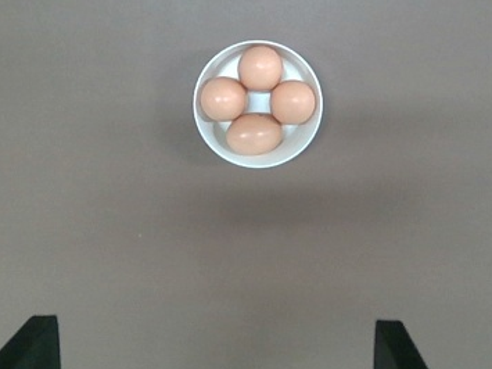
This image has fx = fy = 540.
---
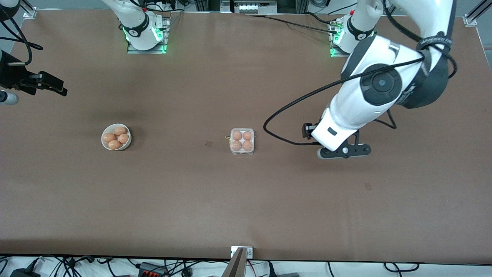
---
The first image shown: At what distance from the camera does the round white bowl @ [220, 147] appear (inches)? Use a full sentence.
The distance between the lens and the round white bowl @ [220, 147] is 20.2 inches.
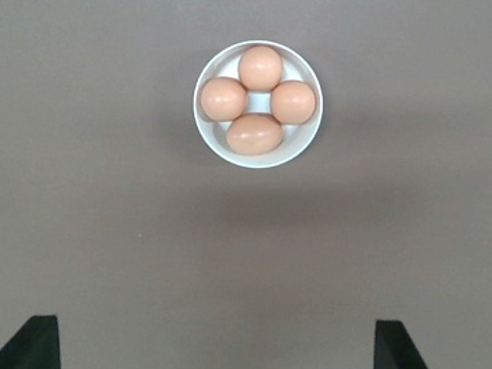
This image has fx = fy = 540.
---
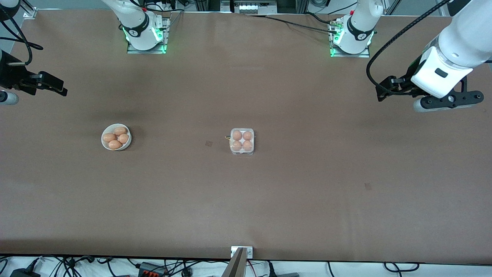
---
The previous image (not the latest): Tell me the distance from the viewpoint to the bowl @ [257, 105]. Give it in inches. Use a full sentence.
The bowl @ [257, 105] has a depth from the camera of 20.8 inches.
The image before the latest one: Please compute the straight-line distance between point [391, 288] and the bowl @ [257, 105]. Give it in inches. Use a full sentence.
The distance separating point [391, 288] and the bowl @ [257, 105] is roughly 9.8 inches.
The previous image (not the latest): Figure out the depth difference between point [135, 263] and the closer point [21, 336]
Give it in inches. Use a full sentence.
Compared with point [21, 336], point [135, 263] is farther from the lens by 18.0 inches.
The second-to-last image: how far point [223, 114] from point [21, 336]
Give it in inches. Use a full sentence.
Between point [223, 114] and point [21, 336], the distance is 14.6 inches.
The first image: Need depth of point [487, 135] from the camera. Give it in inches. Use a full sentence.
The distance between the lens and point [487, 135] is 21.0 inches.
